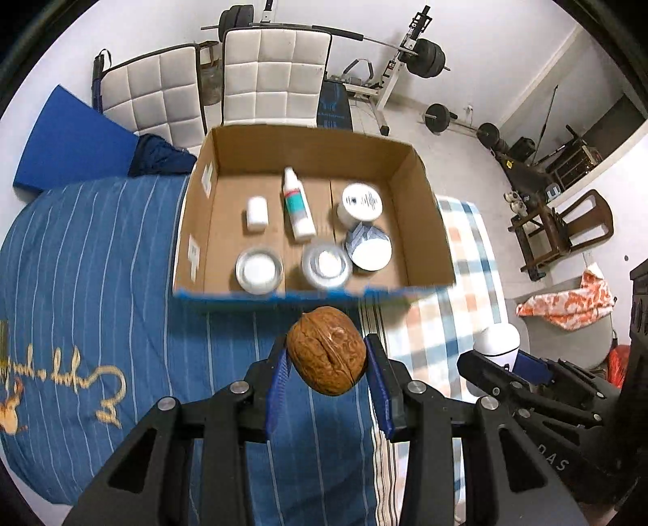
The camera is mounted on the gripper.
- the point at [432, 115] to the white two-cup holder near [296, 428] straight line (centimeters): not in frame
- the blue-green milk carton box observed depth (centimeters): blue-green milk carton box not visible
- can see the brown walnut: true
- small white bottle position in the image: [257, 213]
